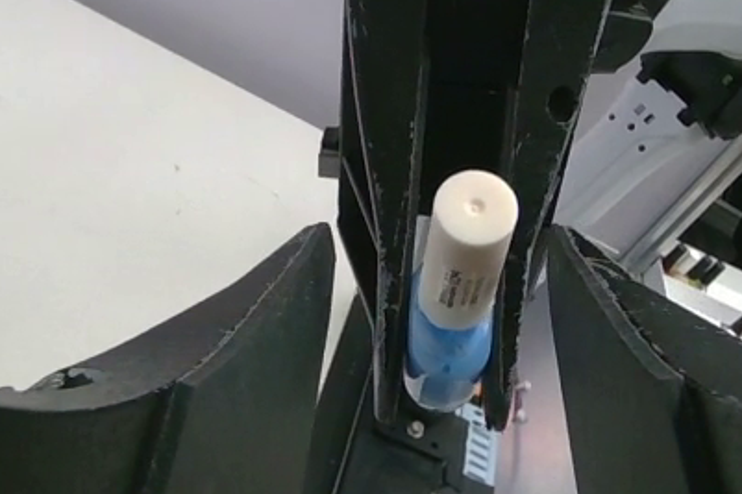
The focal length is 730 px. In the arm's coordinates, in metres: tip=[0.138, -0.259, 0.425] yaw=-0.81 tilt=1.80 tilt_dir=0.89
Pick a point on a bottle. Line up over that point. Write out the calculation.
Bottle: at (472, 224)
Going straight down, the gripper lands at: (424, 260)
Offset right in the image ≈ -0.001 m
Offset up in the image ≈ -0.011 m, after correcting for the viewing angle (in raw pixels, the point is above the landing spot)
Image right, in the arm's axes = (cos(yaw), sin(yaw)) = (cos(-0.81), sin(-0.81)) = (0.689, -0.724)
Image up, in the arm's axes = (-sin(yaw), cos(yaw)) = (0.724, 0.689)
Move = offset right × image right + offset up × image up = -0.001 × (0.689, -0.724) + (-0.011) × (0.724, 0.689) = (-0.009, -0.007) m
New position = tip + move = (0.138, -0.259) + (-0.009, -0.007) = (0.129, -0.266) m
Distance to move = √((-0.009)² + (-0.007)²) = 0.011 m
Lined up already (within 0.02 m)? 0.011 < 0.02, so yes
